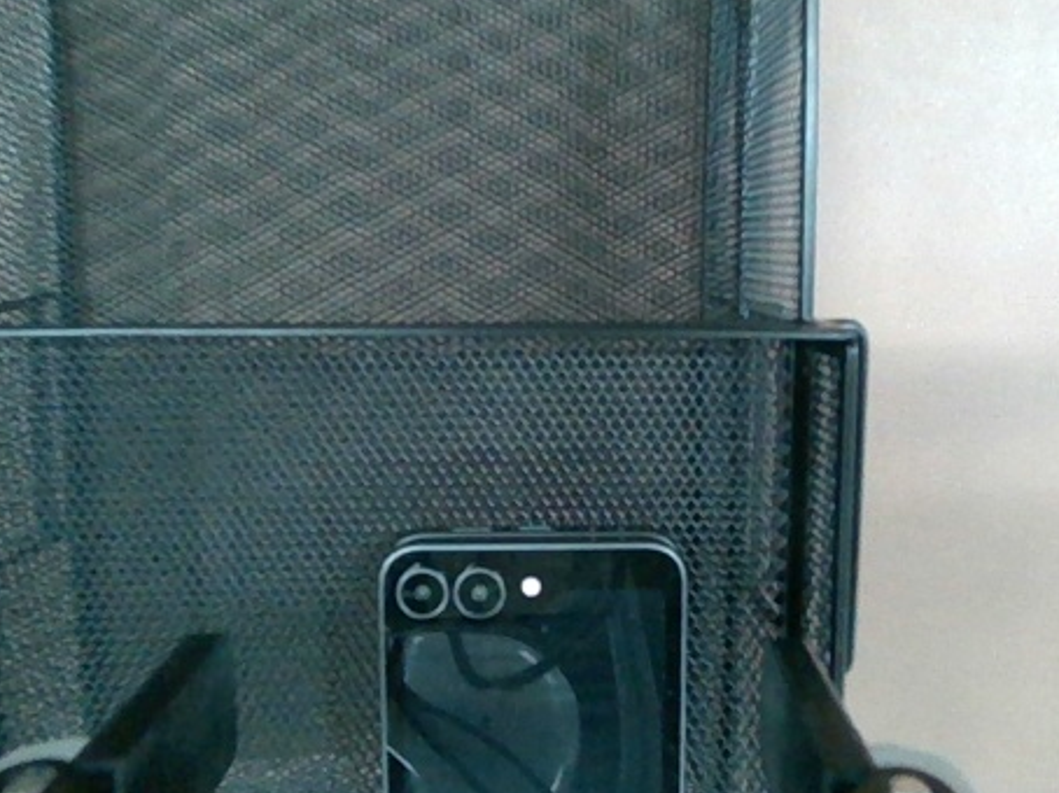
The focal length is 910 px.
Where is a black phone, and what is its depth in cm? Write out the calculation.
Position in the image: (530, 642)
Edges: (382, 705), (683, 699)
Apparent size = √((683 - 382)² + (705 - 699)²) = 301 px
Physical size ≈ 7.1 cm
Distance = focal length × physical size / apparent size = 910 × 7.1 / 301 = 21.5 cm
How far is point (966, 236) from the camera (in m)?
0.35
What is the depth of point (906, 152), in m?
0.34
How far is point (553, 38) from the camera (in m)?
0.33
